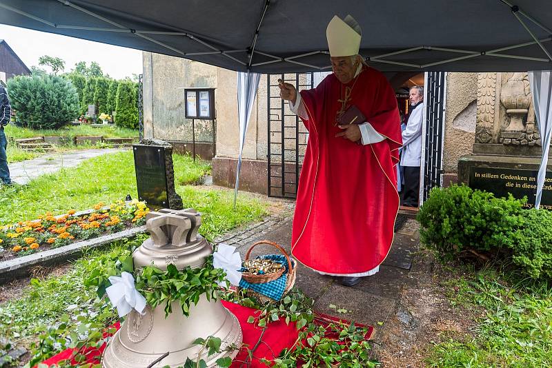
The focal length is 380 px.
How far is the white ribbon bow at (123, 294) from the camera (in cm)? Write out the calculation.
Opposite edges: (120, 274), (142, 314)
Real size: about 19.7 cm
Size in pixels = sqrt((142 - 120)^2 + (314 - 274)^2) = 46 px
Distance = focal length * real size / size in pixels = 380 * 19.7 / 46 = 162.7 cm
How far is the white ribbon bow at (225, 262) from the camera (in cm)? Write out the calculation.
Opposite edges: (231, 245), (231, 284)
Real size: about 20.2 cm
Size in pixels = 284 - 245 = 39 px
Distance = focal length * real size / size in pixels = 380 * 20.2 / 39 = 196.8 cm
